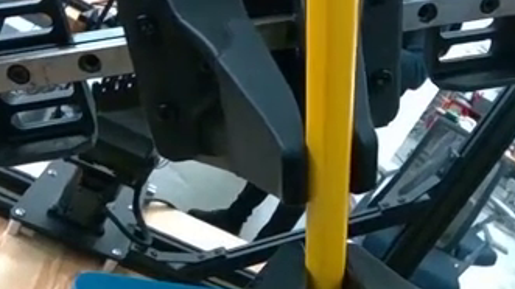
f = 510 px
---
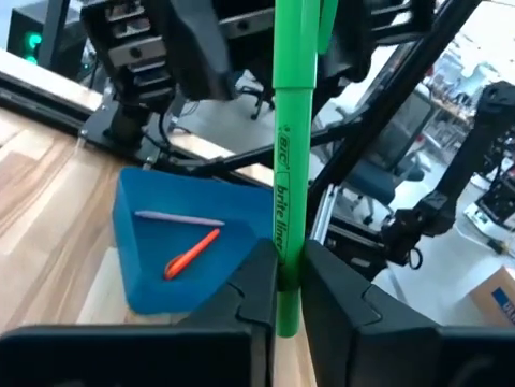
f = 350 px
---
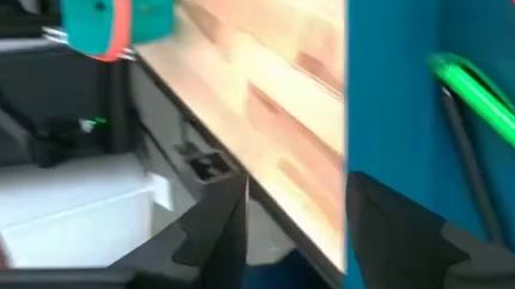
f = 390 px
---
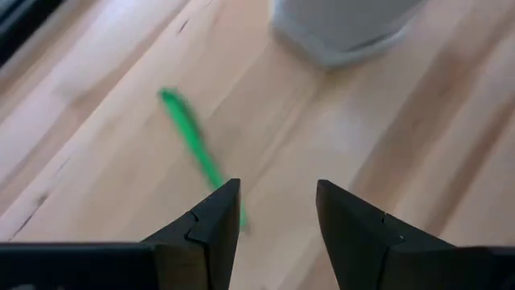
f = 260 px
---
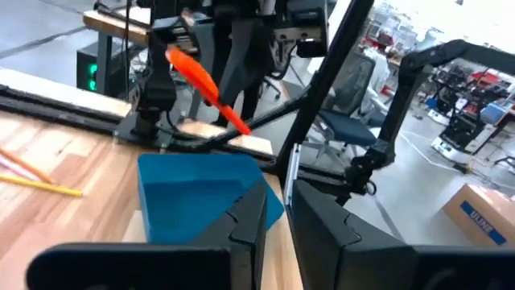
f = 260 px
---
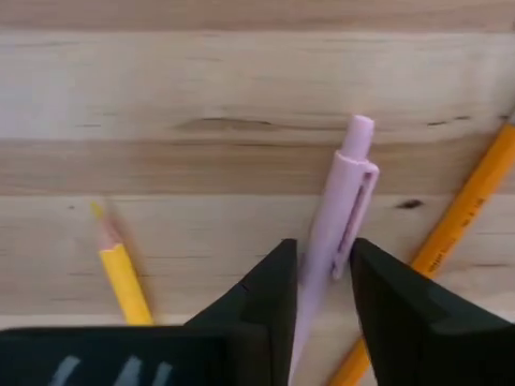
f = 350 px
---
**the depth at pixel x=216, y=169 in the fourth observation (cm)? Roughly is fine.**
It's about 23 centimetres away.

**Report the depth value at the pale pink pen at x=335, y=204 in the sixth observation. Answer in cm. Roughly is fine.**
Estimated at 10 centimetres.

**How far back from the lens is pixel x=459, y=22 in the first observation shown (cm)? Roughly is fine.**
The camera is 17 centimetres from pixel x=459, y=22 in the first observation shown.

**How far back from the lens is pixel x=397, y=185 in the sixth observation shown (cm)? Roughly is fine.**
10 centimetres, roughly.

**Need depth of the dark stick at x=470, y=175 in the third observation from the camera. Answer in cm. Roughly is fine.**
Its depth is about 22 centimetres.

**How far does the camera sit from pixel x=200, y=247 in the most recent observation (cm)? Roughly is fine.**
About 11 centimetres.

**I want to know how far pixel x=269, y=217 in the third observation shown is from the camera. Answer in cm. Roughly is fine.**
Roughly 42 centimetres.

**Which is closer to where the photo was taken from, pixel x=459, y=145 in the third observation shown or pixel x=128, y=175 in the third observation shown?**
pixel x=459, y=145 in the third observation shown

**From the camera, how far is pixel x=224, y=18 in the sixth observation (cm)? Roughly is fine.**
Around 9 centimetres.

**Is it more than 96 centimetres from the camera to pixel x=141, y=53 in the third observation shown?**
no

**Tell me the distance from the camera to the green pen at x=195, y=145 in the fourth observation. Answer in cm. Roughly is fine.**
Close to 23 centimetres.

